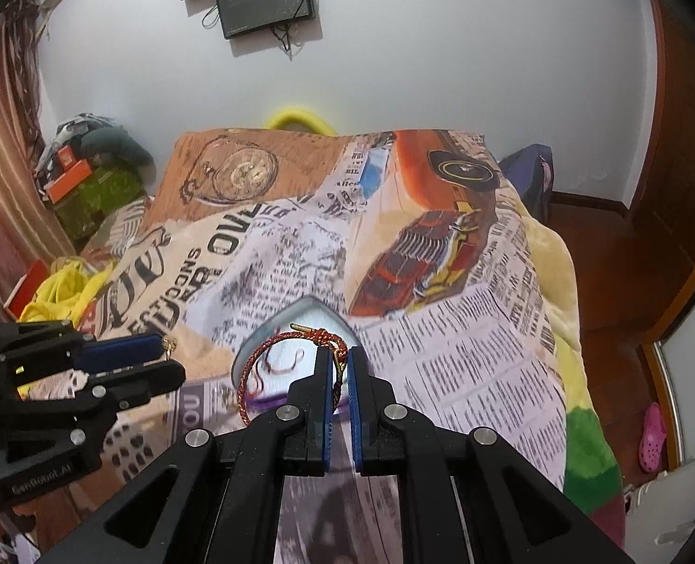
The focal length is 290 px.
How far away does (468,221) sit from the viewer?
35.9cm

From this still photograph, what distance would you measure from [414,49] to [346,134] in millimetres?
525

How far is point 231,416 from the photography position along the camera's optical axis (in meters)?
0.199

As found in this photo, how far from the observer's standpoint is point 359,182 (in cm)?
54.5

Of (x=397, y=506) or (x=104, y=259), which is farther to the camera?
(x=104, y=259)

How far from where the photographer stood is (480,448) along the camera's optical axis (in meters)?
0.061

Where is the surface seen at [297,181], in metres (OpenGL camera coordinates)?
(-0.087, 0.180, -0.486)

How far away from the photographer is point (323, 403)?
81mm

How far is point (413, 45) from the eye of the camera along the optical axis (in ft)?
2.900

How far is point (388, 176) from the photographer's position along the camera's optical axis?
0.507 meters

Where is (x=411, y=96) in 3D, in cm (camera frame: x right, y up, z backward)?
(29.3, 82.0, -106.3)

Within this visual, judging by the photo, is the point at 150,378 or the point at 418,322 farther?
the point at 418,322

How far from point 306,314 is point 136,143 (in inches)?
66.04

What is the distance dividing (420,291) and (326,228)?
0.125 metres

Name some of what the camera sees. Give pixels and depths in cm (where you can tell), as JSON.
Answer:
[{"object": "red-and-gold bracelet", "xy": [268, 350]}, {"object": "tin", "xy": [315, 311], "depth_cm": 23.3}]

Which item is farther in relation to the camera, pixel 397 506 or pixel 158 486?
pixel 397 506

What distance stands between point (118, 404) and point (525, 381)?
10.17 inches

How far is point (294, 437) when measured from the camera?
2.76 inches
